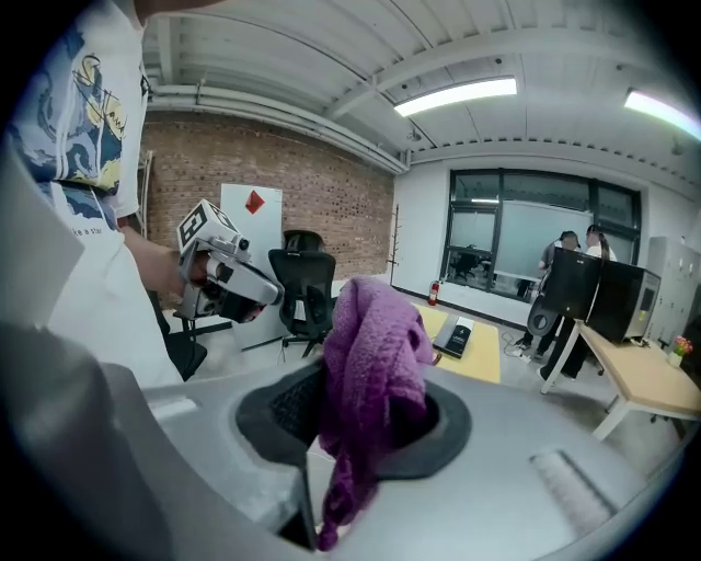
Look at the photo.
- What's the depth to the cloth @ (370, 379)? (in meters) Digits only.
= 0.066
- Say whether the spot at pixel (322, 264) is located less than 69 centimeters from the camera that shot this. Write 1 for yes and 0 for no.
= 0
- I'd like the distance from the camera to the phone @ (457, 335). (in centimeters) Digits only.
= 52.7
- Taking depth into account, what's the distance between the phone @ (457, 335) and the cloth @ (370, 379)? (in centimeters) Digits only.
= 60.3
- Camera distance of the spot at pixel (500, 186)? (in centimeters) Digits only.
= 198.6
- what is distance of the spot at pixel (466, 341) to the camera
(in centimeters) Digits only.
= 50.0
